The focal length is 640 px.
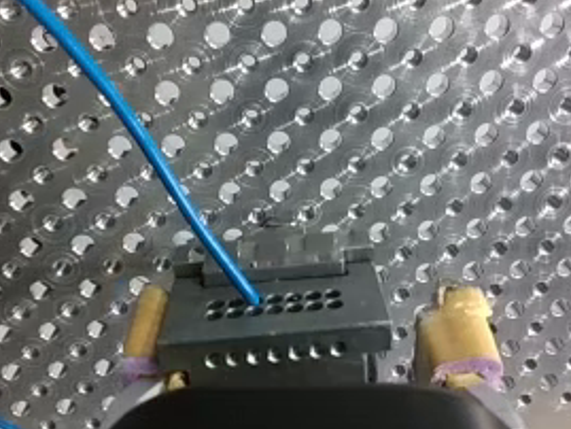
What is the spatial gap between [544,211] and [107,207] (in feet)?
0.577

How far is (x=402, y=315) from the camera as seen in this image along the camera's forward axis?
276 mm

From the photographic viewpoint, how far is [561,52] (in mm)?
232

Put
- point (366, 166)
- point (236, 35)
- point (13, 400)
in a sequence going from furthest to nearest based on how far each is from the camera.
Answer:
point (13, 400) > point (366, 166) > point (236, 35)

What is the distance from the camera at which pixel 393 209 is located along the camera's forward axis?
255 mm

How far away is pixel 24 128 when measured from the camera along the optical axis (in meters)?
0.239

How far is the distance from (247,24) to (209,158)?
0.170 feet

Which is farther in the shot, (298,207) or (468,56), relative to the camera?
(298,207)

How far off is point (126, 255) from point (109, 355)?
5.0 cm

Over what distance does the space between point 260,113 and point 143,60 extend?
4.5cm

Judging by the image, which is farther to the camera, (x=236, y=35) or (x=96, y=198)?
(x=96, y=198)

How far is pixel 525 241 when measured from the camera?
265 millimetres

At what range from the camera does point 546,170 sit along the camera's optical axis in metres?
0.252

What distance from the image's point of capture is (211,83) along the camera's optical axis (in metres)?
0.233

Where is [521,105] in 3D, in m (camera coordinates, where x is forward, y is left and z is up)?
(0.241, -0.089, 0.041)

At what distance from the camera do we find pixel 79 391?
11.30 inches

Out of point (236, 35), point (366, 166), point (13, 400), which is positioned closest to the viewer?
point (236, 35)

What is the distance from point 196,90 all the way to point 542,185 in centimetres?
14.1

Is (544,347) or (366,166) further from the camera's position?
(544,347)

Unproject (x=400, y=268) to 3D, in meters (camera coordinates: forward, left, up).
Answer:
(0.266, -0.048, -0.023)

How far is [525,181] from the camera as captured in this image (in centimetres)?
25.4

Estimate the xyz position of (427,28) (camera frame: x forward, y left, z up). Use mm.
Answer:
(227, -51, 66)
